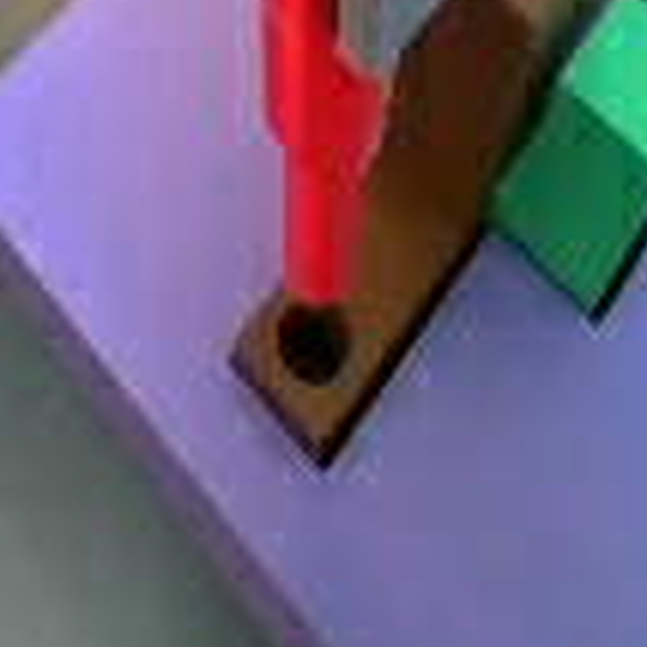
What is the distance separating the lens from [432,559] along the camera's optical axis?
24.2cm

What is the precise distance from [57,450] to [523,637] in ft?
0.47

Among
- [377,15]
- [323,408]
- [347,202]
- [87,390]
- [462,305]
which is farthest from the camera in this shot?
[87,390]

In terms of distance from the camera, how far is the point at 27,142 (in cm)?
26.6

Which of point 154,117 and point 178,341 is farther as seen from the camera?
point 154,117

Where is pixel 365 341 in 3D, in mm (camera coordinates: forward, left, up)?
(246, -11, -3)

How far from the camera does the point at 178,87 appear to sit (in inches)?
10.90

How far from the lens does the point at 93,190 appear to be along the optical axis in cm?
26.4

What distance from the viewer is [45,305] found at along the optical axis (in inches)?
10.47

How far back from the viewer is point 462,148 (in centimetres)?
23.8

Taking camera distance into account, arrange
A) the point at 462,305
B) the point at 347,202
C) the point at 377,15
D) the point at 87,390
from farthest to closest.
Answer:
1. the point at 87,390
2. the point at 462,305
3. the point at 347,202
4. the point at 377,15

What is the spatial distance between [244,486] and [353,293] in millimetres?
47

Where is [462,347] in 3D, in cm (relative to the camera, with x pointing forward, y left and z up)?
(26.0, -3.7, -0.4)

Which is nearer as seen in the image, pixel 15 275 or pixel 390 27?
pixel 390 27

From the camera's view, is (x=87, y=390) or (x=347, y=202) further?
(x=87, y=390)

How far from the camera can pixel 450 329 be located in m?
0.26

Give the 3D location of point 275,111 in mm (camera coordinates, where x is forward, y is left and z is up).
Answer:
(176, 9, 30)

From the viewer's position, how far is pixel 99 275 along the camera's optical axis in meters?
0.26

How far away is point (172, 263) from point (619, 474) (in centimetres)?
12.4

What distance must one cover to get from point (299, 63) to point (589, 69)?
0.10m

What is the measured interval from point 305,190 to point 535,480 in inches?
3.78

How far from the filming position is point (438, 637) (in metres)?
0.24
